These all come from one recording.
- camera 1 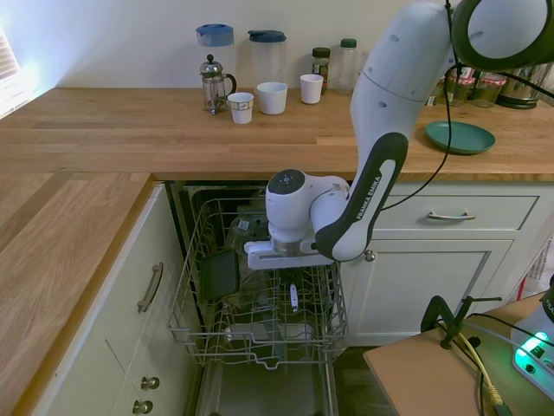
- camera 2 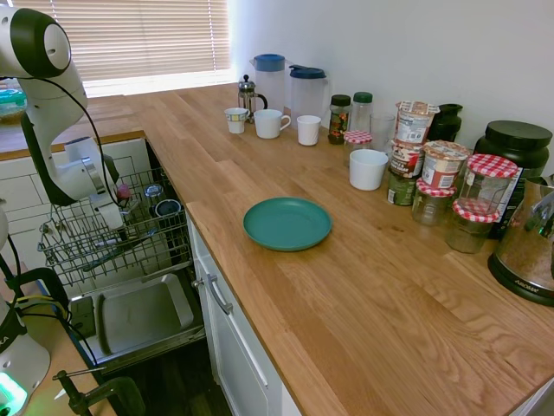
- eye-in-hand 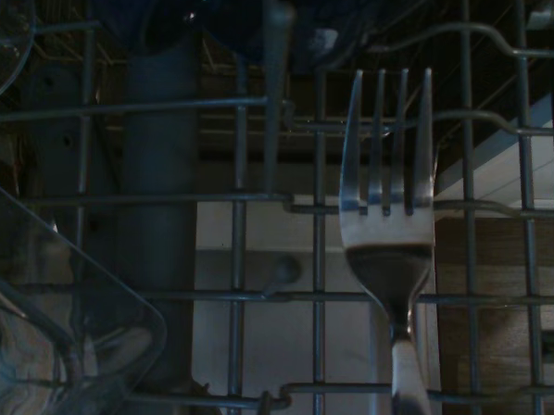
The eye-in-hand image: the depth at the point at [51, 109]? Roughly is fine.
around 20 cm
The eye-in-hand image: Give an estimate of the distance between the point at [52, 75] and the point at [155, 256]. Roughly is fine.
around 9 cm
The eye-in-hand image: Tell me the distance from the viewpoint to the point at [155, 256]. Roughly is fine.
around 19 cm
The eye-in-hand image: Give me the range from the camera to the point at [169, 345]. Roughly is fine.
around 18 cm
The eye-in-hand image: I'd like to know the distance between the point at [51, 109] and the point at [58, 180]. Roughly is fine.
around 3 cm
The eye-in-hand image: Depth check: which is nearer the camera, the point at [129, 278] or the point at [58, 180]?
the point at [129, 278]
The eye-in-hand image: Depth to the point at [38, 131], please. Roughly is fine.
around 22 cm
